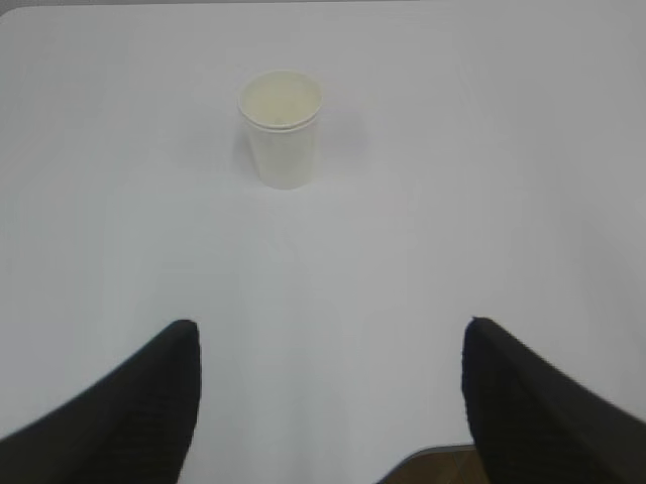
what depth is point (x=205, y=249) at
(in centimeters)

approx. 42.1 centimeters

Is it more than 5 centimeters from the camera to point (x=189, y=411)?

yes

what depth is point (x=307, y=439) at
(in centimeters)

approx. 33.0 centimeters

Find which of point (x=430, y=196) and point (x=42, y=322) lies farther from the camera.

point (x=430, y=196)

